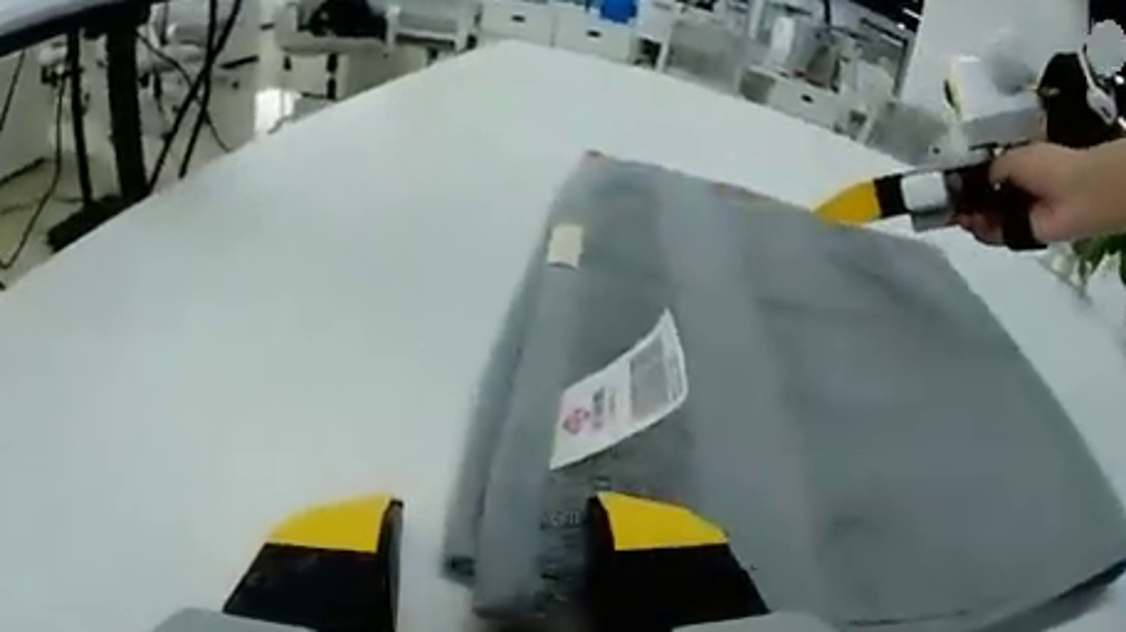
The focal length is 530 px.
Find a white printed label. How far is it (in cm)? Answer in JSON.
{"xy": [621, 391], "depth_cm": 14.6}
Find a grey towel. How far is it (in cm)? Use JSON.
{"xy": [830, 378], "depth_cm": 20.6}
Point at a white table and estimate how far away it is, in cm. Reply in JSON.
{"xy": [238, 329], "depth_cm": 17.3}
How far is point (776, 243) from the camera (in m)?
0.313
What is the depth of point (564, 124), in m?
0.487
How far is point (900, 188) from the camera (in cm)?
28.4
